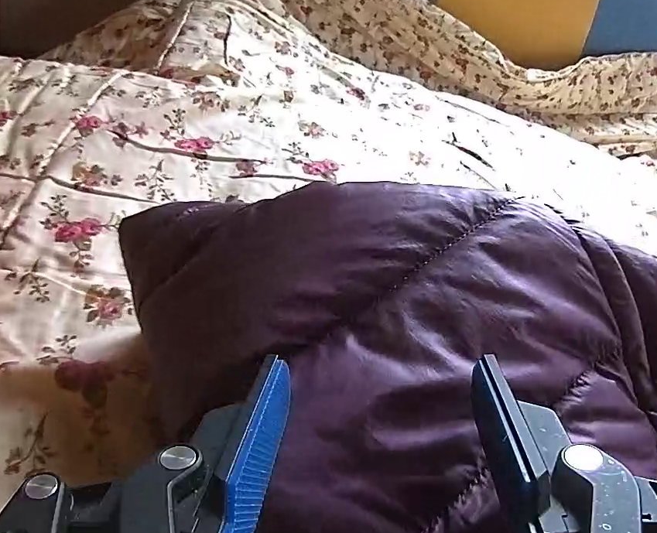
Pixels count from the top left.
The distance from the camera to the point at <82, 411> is 19.4 cm.
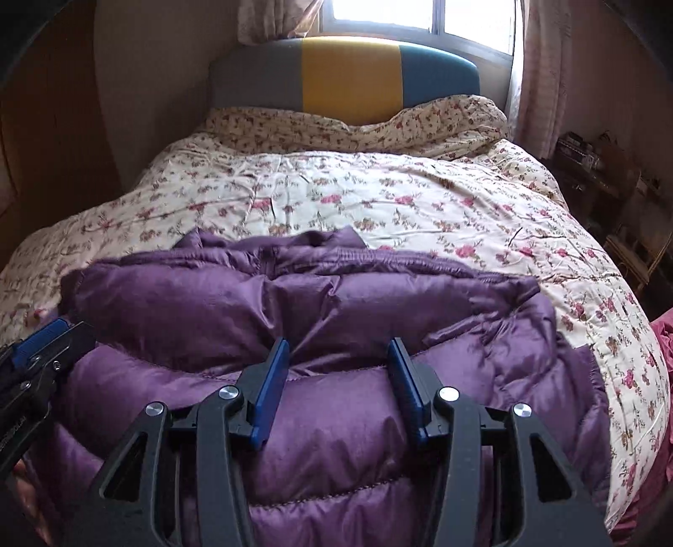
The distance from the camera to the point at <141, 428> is 4.9 cm.
